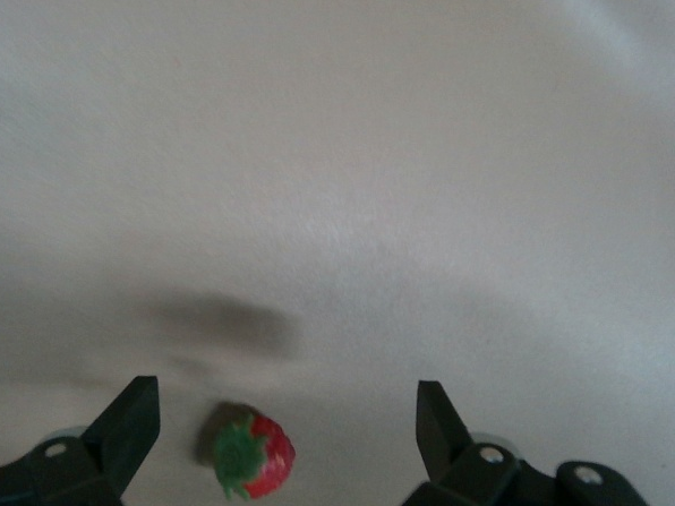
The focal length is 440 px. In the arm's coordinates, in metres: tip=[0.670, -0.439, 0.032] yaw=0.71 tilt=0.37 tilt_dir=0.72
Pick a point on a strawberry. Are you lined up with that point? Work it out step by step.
Strawberry: pixel (253, 449)
Spot straight below the gripper: (267, 375)
Offset right in the picture ≈ -0.010 m
Offset up in the picture ≈ -0.024 m
Picture right, in the arm's axes = (cos(yaw), sin(yaw)) = (cos(0.71), sin(0.71)) = (0.758, 0.652)
Picture up, in the arm's axes = (-sin(yaw), cos(yaw)) = (-0.652, 0.758)
Move = offset right × picture right + offset up × picture up = -0.010 × (0.758, 0.652) + (-0.024) × (-0.652, 0.758) = (0.008, -0.025) m
New position = tip + move = (0.670, -0.439) + (0.008, -0.025) = (0.678, -0.464) m
Distance to move = √(0.008² + (-0.025)²) = 0.026 m
Lined up (within 0.02 m)? 0.026 ≥ 0.02, so no
